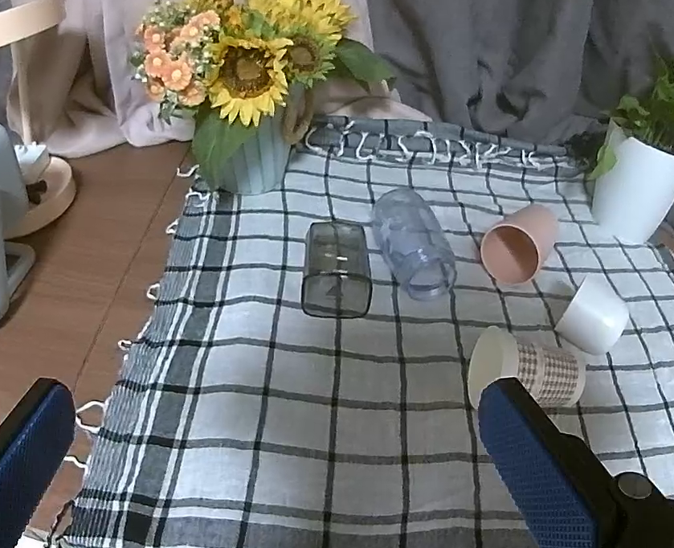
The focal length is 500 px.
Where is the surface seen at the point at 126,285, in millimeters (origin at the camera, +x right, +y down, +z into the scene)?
(-225, 15, 497)

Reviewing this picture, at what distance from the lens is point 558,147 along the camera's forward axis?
2.440 feet

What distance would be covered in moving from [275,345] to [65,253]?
0.947ft

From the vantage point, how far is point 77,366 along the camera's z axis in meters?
0.41

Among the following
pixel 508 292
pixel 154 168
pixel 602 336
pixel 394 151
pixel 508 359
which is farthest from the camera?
pixel 394 151

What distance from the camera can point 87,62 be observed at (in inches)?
26.72

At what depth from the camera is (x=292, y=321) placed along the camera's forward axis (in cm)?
47.7

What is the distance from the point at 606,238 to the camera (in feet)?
2.08

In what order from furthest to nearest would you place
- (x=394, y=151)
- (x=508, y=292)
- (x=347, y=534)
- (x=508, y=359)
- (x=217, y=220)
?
(x=394, y=151)
(x=217, y=220)
(x=508, y=292)
(x=508, y=359)
(x=347, y=534)

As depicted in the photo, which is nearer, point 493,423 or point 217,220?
point 493,423

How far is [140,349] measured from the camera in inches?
16.93

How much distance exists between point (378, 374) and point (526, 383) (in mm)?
133

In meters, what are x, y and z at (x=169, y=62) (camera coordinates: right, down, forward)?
(-0.162, -0.208, 0.433)

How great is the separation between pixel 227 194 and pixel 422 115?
0.34 metres

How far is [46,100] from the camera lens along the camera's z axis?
652 mm

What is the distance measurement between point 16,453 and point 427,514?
1.088 feet

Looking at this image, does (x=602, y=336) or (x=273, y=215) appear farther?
(x=273, y=215)

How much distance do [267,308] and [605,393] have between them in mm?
355

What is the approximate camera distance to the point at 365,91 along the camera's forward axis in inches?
28.31

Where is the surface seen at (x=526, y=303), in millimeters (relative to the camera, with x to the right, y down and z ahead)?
(212, 35, 524)

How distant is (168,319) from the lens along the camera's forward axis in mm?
463

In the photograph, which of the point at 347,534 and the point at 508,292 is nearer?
the point at 347,534

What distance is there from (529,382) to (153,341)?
33.8 cm
